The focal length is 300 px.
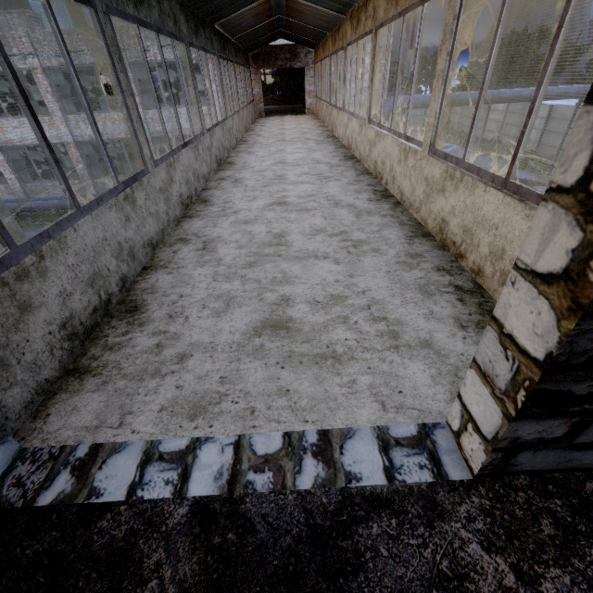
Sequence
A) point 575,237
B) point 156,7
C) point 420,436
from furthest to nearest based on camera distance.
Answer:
point 156,7
point 420,436
point 575,237

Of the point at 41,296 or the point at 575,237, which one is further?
the point at 41,296

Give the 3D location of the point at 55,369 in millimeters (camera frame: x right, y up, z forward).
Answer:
(-1689, -509, 2074)

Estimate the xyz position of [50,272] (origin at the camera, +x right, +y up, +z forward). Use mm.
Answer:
(-1731, 166, 2086)

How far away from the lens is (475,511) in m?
1.33

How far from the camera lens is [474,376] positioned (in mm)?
1371

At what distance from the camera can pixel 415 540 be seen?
126 cm

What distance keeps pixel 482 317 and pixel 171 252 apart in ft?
11.0

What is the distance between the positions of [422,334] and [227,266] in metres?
2.09

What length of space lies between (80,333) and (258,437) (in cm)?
171

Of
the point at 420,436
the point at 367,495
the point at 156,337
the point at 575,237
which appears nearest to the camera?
the point at 575,237

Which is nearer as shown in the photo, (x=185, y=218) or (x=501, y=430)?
(x=501, y=430)

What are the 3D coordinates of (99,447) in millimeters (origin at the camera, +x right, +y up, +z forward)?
(-1106, -846, 1665)

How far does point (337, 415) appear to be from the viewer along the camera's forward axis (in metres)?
1.76

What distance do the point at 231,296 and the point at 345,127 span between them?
7901 millimetres

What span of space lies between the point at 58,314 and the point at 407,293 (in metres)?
2.79

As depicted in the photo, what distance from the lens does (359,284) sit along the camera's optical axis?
2854mm

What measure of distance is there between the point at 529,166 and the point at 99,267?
28.5 m

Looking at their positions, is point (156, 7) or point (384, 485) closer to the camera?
point (384, 485)

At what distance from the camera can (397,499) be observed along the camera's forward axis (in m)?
1.38

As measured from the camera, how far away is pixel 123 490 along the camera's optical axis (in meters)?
1.48

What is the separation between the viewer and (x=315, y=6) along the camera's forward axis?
7730 millimetres

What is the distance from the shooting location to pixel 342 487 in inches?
56.6
